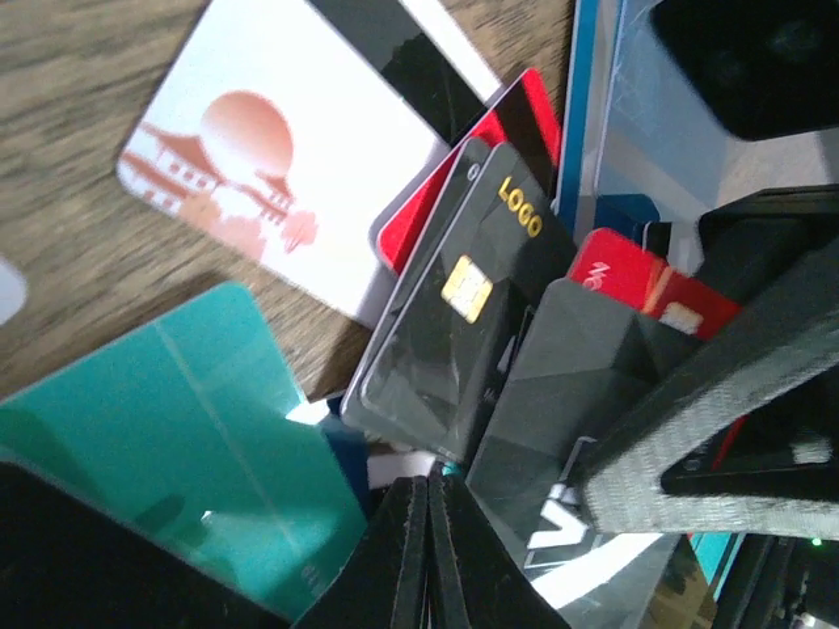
Which direction word would guide someone correctly about where the teal card at (164, 429) is relative to the red card at (522, 121), left or right?
Answer: Left.
Suppose a robot must pull the teal card at (164, 429), not push it, so it lines up with the image centre. Which side of the teal card at (164, 429) should the gripper hold, left or right?
Answer: Right.
